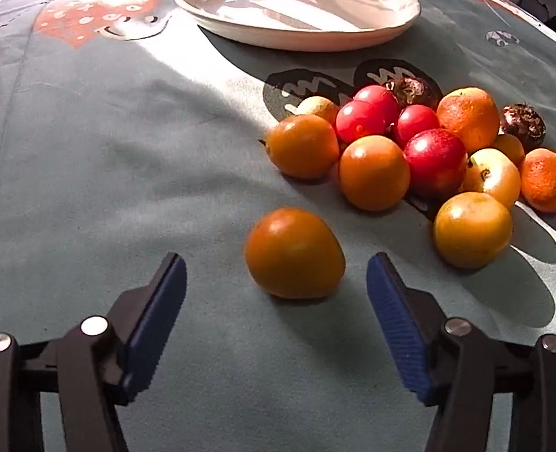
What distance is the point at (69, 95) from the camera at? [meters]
0.218 metres
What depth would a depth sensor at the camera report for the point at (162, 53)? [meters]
0.256 metres
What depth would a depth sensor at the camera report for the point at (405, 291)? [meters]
0.096 metres
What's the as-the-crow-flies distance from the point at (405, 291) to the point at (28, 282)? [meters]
0.169 metres
